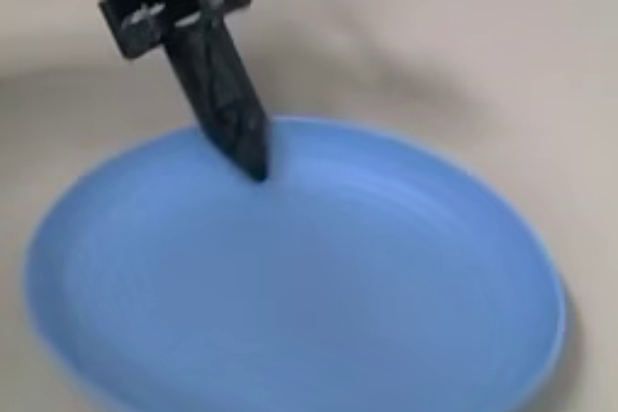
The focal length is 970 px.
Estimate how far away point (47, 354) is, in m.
0.331
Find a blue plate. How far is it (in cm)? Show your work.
Position in the image: (344, 318)
Endpoints: (27, 298), (560, 298)
Size in pixels = 560 − 27 = 533 px
Physical size ≈ 18.5 cm
Depth = focal length × physical size ÷ size in pixels = 970 × 18.5 ÷ 533 = 33.7 cm
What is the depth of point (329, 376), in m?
0.318
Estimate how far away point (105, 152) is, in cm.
44.5
